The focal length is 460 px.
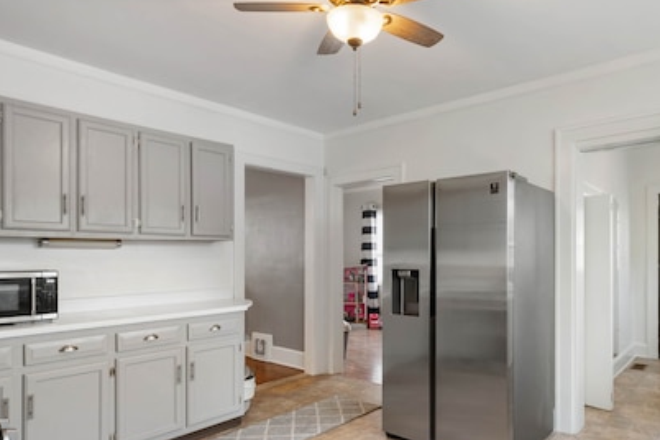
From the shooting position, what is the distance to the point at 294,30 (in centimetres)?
278

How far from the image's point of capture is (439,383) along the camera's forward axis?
114 inches

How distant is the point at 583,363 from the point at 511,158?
1749 millimetres

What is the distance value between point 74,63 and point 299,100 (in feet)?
5.31

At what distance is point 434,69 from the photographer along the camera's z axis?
10.8 feet

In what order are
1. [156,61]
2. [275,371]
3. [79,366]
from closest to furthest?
[79,366] < [156,61] < [275,371]

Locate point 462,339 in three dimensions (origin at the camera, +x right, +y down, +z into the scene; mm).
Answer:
(847, 762, 2799)

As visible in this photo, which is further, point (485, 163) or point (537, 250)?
point (485, 163)

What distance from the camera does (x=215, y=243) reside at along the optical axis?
4083 millimetres

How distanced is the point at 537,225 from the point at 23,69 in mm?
3482

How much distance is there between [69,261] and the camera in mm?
3259

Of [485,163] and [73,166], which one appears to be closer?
[73,166]

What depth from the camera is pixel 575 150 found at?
323cm

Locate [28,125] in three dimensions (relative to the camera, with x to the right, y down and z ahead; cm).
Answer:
(-176, -54, 290)

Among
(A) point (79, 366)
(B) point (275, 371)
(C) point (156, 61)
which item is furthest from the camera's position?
(B) point (275, 371)

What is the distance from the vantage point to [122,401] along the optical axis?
2861 mm

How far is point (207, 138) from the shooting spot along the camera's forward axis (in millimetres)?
4048

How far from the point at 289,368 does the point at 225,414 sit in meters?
1.94

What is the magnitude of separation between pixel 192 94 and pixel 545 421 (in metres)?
3.69

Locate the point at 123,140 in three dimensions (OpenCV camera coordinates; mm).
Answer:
(-1389, -528, 3292)

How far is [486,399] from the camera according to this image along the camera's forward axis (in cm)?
266

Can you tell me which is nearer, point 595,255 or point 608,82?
point 608,82

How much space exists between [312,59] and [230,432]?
2.73 meters
